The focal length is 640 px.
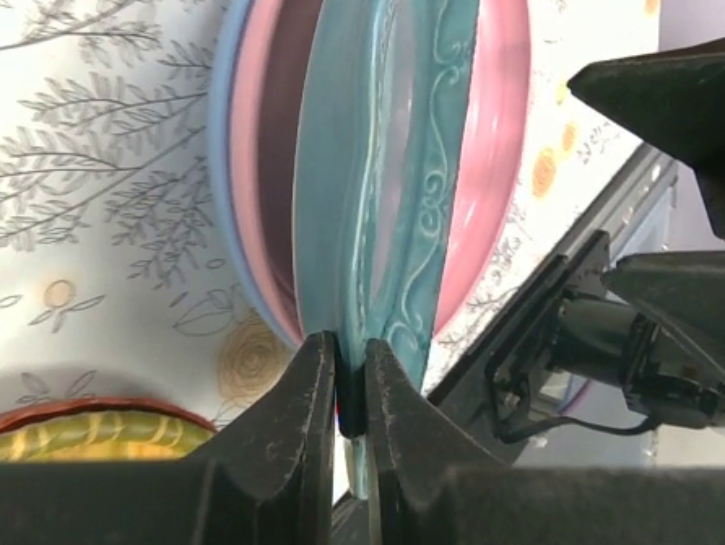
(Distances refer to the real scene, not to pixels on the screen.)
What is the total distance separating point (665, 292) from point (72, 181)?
177 mm

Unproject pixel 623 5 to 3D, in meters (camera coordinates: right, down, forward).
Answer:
(0.196, -0.200, 0.477)

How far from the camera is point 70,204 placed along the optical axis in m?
0.18

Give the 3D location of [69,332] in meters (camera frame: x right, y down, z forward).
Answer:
(-0.089, 0.018, 0.192)

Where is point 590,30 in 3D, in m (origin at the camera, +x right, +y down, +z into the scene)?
(0.159, -0.168, 0.441)

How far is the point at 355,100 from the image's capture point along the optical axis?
13.4 cm

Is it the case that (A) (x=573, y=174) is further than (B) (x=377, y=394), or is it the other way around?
(A) (x=573, y=174)

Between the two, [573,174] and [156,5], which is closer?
[156,5]

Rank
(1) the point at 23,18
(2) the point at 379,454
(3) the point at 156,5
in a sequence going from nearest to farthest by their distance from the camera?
1. (2) the point at 379,454
2. (1) the point at 23,18
3. (3) the point at 156,5

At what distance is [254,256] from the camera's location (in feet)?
0.63

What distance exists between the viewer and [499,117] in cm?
31.4

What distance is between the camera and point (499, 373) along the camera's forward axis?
1.411 feet

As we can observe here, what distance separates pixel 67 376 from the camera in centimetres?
19.5

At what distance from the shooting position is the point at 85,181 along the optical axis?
0.19 meters

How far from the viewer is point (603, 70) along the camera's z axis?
0.23 meters

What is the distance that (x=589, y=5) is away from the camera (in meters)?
0.43

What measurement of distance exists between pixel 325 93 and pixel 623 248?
0.52m

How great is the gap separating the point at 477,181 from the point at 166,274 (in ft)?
0.55

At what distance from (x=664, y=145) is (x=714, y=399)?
8.37 inches

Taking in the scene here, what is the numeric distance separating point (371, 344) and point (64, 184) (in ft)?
0.34

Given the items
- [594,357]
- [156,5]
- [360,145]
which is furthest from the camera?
[594,357]

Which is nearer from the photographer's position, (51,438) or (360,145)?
(360,145)

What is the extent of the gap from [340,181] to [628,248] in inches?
21.12
